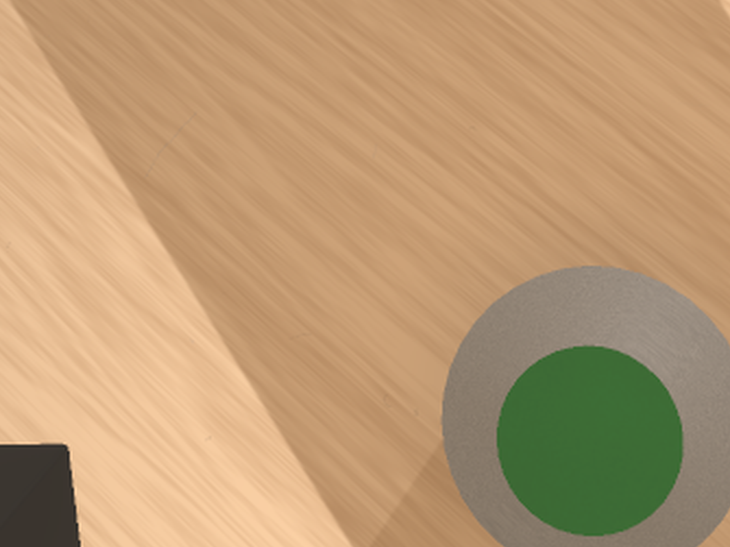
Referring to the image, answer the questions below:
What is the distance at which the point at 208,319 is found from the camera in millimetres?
311

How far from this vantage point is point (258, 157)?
12.25 inches

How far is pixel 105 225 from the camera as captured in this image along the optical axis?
0.323 metres

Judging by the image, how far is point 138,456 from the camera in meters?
0.314

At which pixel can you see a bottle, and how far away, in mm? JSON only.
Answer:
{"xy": [595, 423], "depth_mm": 152}

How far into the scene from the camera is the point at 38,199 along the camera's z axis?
33.0 cm

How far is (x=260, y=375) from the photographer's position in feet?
1.002

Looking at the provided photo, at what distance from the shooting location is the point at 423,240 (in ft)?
0.969

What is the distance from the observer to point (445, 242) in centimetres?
29.3
